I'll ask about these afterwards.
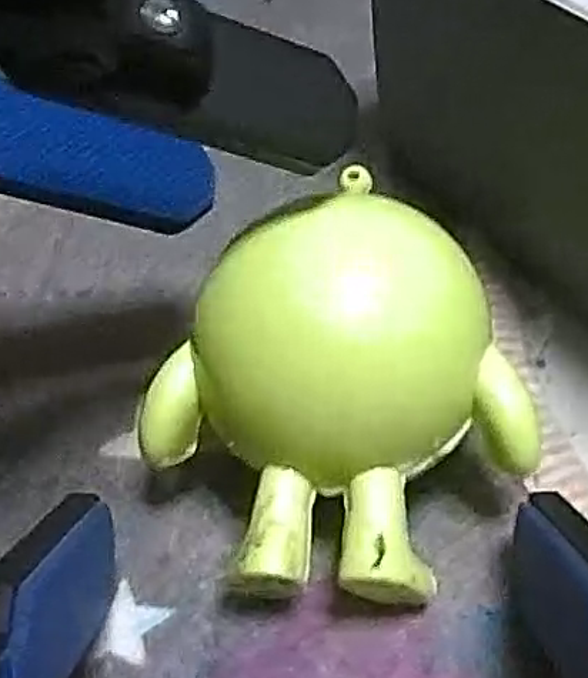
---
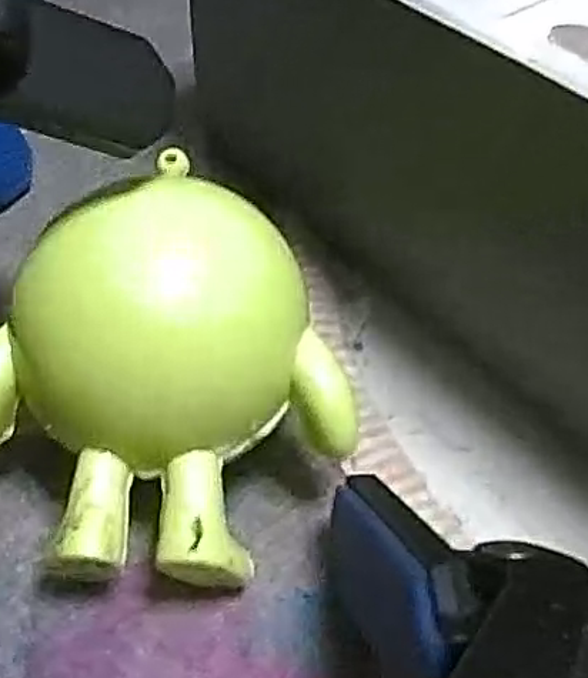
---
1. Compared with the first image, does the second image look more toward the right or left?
right
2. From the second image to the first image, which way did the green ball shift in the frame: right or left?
right
